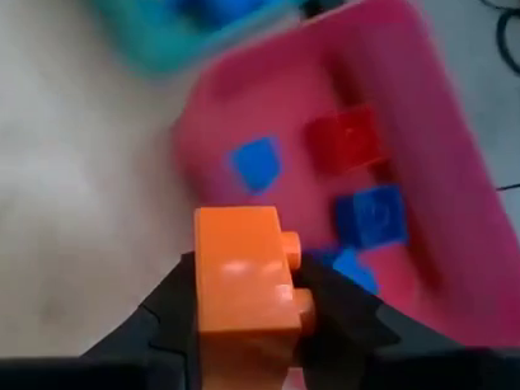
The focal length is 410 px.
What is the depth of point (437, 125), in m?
0.203
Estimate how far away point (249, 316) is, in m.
0.077
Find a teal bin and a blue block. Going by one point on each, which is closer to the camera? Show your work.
Teal bin: at (151, 26), depth ≈ 17.0 cm
Blue block: at (371, 225), depth ≈ 22.5 cm
Depths: 17.0 < 22.5
Answer: teal bin
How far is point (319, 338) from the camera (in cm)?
7.4
